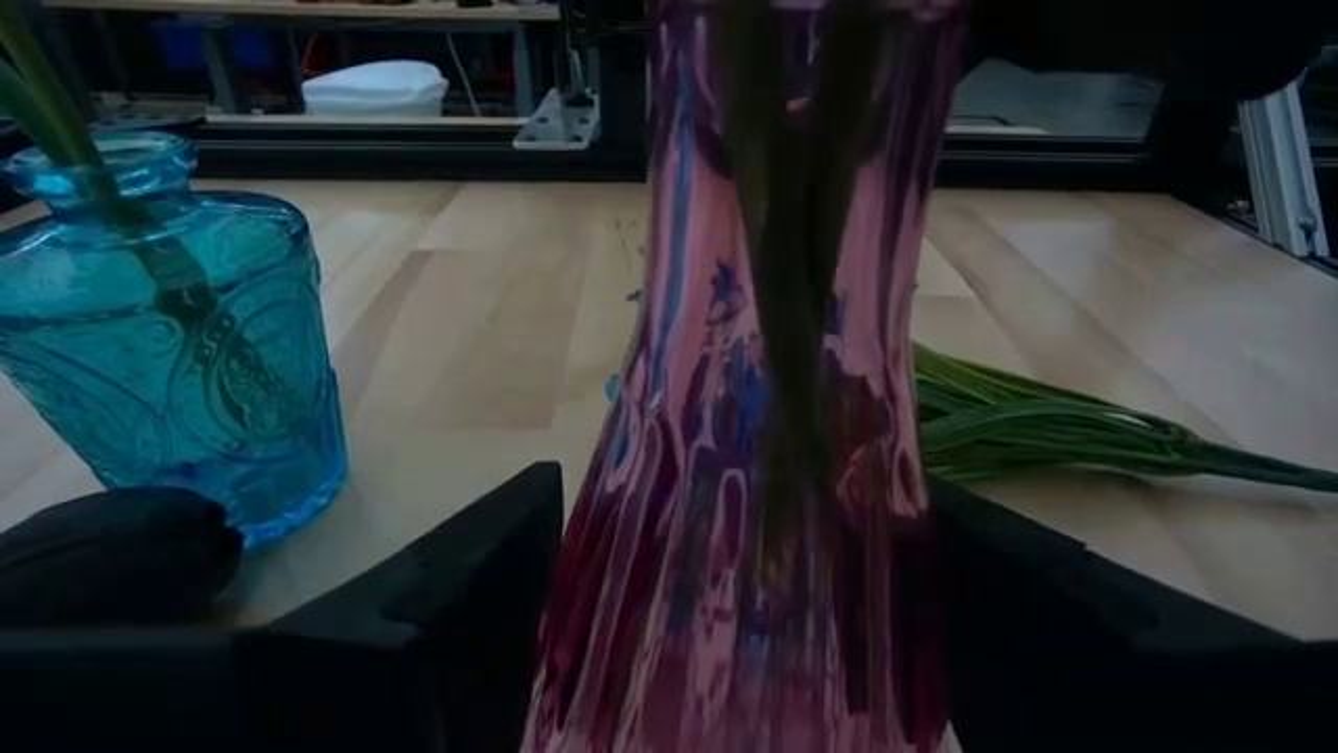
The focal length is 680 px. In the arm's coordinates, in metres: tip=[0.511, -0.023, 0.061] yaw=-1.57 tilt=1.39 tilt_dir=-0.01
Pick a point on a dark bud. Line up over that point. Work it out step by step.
Dark bud: at (107, 553)
Spot straight below the gripper: (715, 737)
Error right in the picture ≈ -0.129 m
Error up in the picture ≈ 0.019 m
Picture right, in the arm's axes = (cos(yaw), sin(yaw)) = (cos(-1.57), sin(-1.57)) = (0.001, -1.000)
Picture up, in the arm's axes = (-sin(yaw), cos(yaw)) = (1.000, 0.001)
Move = error right × picture right + error up × picture up = -0.129 × (0.001, -1.000) + 0.019 × (1.000, 0.001) = (0.019, 0.129) m
Goal = tip + move = (0.511, -0.023) + (0.019, 0.129) = (0.530, 0.106) m
Distance to move = √(0.019² + 0.129²) = 0.130 m
Lined up before moving (within 0.02 m)? 0.130 ≥ 0.02, so no
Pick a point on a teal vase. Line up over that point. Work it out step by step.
Teal vase: at (180, 333)
Spot straight below the gripper: (715, 737)
Error right in the picture ≈ -0.119 m
Error up in the picture ≈ 0.049 m
Picture right, in the arm's axes = (cos(yaw), sin(yaw)) = (cos(-1.57), sin(-1.57)) = (0.001, -1.000)
Picture up, in the arm's axes = (-sin(yaw), cos(yaw)) = (1.000, 0.001)
Move = error right × picture right + error up × picture up = -0.119 × (0.001, -1.000) + 0.049 × (1.000, 0.001) = (0.049, 0.119) m
Goal = tip + move = (0.511, -0.023) + (0.049, 0.119) = (0.560, 0.096) m
Distance to move = √(0.049² + 0.119²) = 0.129 m
Lined up before moving (within 0.02 m)? 0.129 ≥ 0.02, so no
